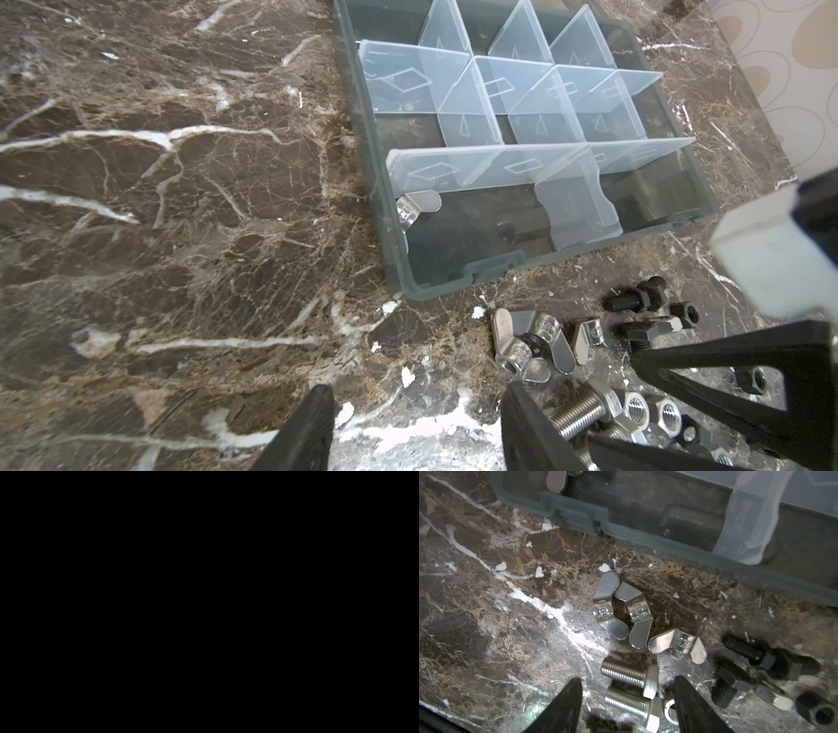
Prompt: how far from the black screws at 745,648 are the gripper tips right now
[mm]
Response: 97 millimeters

